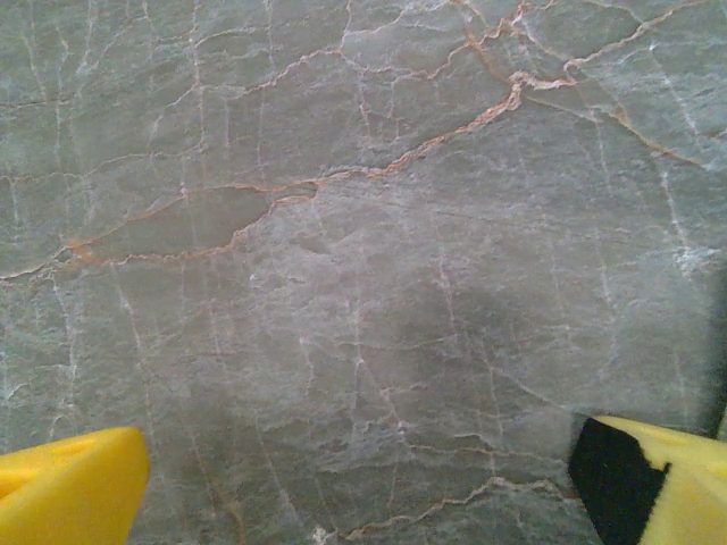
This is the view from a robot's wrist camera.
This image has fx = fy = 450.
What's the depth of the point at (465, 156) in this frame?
approximately 4.2 inches
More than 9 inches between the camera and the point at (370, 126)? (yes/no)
no
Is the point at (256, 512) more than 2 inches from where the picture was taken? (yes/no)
yes
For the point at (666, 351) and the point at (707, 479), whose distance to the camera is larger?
the point at (666, 351)
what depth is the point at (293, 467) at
approximately 4.1 inches
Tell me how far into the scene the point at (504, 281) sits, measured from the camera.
approximately 3.9 inches
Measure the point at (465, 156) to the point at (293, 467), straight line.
approximately 3.3 inches
